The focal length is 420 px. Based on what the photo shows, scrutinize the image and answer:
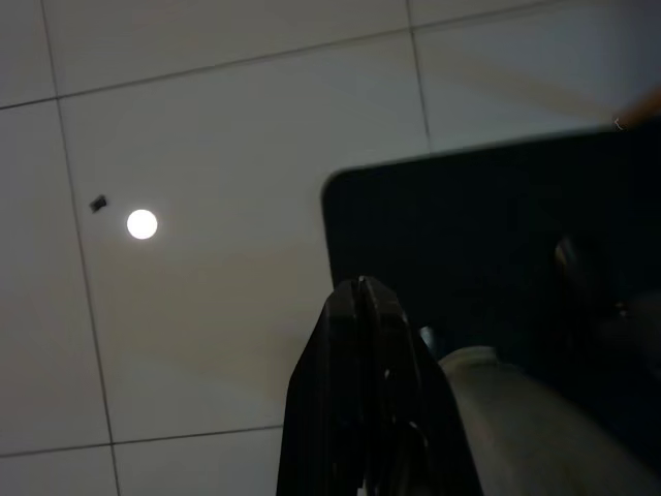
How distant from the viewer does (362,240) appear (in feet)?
2.125

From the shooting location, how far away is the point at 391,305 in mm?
87

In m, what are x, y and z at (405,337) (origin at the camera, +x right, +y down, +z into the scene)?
(0.013, 0.016, 0.077)

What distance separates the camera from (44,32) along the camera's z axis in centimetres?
65.3

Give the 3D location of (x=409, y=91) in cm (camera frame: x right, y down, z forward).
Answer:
(11.9, -24.3, 64.2)

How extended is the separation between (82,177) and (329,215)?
1.305ft

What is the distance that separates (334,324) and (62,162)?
735 mm

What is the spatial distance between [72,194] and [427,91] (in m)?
0.580

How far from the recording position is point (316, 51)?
2.115 feet

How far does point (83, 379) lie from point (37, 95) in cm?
45.8

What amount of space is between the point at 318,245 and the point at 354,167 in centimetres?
13.2

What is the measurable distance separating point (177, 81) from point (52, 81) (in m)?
0.195

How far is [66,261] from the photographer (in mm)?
666

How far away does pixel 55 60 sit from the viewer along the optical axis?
651 millimetres

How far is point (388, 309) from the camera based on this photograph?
85 millimetres

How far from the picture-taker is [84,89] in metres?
0.655

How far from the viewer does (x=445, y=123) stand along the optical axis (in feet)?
2.107

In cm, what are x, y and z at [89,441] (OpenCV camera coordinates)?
(-39.8, 31.5, 68.2)
